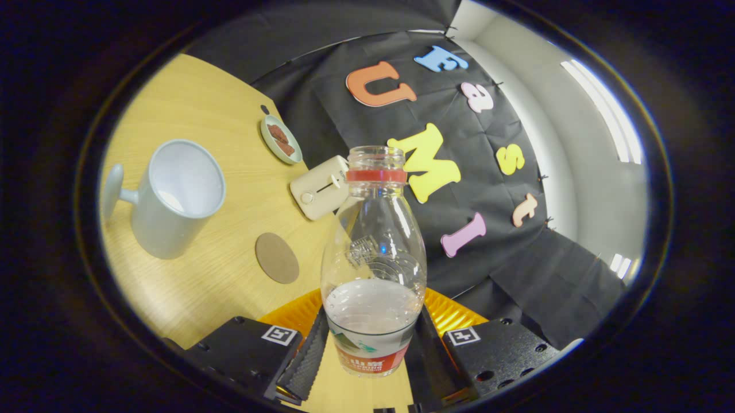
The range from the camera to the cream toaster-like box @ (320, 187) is 45 centimetres.
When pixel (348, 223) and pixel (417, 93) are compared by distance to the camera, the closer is pixel (348, 223).
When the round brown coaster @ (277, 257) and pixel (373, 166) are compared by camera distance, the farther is the round brown coaster @ (277, 257).
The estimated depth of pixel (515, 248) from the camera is 102 centimetres.
